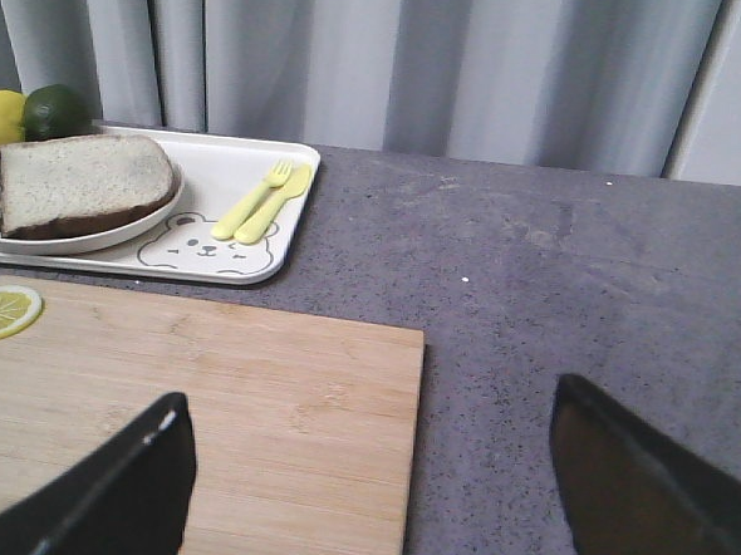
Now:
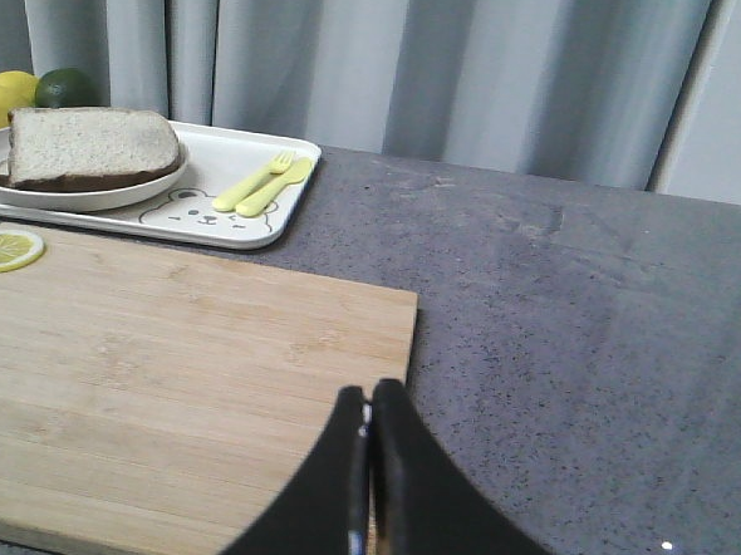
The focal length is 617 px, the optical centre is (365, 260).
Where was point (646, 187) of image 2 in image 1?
[662, 171]
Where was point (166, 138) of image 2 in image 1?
[159, 165]
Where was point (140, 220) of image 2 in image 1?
[138, 257]
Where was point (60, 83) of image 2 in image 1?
[48, 103]
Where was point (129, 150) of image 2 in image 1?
[122, 182]
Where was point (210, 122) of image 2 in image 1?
[205, 125]
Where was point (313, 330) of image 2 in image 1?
[318, 387]
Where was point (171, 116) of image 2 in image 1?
[164, 121]
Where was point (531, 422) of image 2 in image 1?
[544, 477]
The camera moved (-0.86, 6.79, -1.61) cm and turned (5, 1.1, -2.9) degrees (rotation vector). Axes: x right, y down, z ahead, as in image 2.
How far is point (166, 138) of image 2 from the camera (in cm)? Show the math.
Match in image 1: (159, 165)
Lens distortion: small
Without the rotation = (159, 165) rotated by (-5, -1.1, 2.9) degrees = (152, 209)
Shift in y = 209 - 138 = 71 px
Pixels from centre = 209 - 260 = -51 px
Depth = (focal length · move down - pixels from centre · move ahead) / shift = (617 · 6.79 - (-51) · (-1.61)) / 71 = (4189.43 - 82.11) / 71 = 4107.32 / 71 = 57.8 cm
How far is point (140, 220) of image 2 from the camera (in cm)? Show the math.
Match in image 1: (138, 257)
Lens distortion: small
Without the rotation = (138, 257) rotated by (-5, -1.1, 2.9) degrees = (123, 299)
Shift in y = 299 - 220 = 79 px
Pixels from centre = 299 - 260 = 39 px
Depth = (focal length · move down - pixels from centre · move ahead) / shift = (617 · 6.79 - 39 · (-1.61)) / 79 = (4189.43 - (-62.79)) / 79 = 4252.22 / 79 = 53.8 cm
